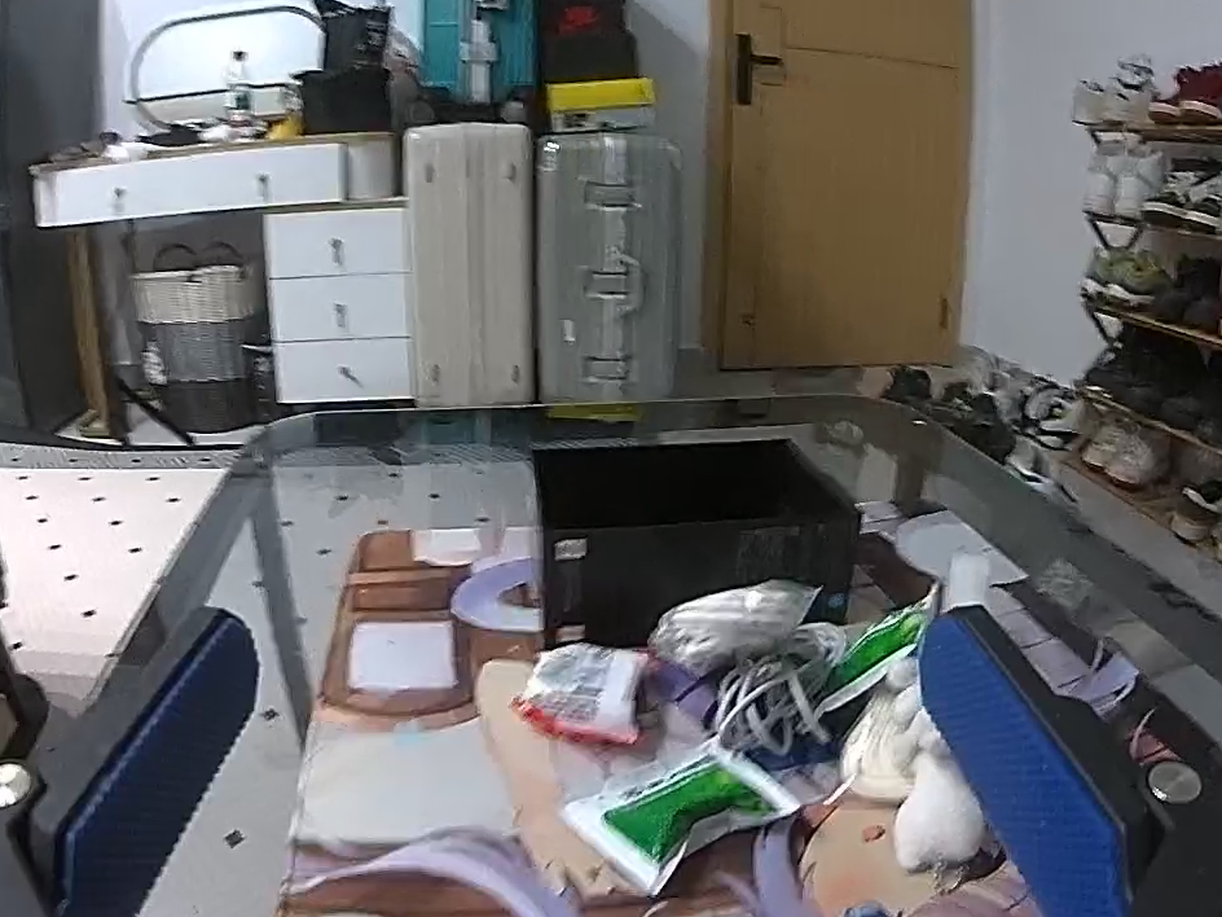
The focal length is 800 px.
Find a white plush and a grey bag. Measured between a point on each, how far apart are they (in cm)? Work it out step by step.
White plush: pixel (939, 821), depth ≈ 24.6 cm
Grey bag: pixel (733, 622), depth ≈ 30.7 cm
Gap across the image ≈ 10.1 cm
Depth gap = 30.7 − 24.6 = 6.1 cm
Total distance = √(gap across the image² + depth gap²) = √(10.1² + 6.1²) = 11.8 cm
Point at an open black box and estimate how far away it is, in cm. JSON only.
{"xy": [688, 544], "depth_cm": 39.4}
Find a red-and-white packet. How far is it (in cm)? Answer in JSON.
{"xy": [588, 687], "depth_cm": 33.4}
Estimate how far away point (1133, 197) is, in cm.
138.0
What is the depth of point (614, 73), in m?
1.855
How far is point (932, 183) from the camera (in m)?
2.408
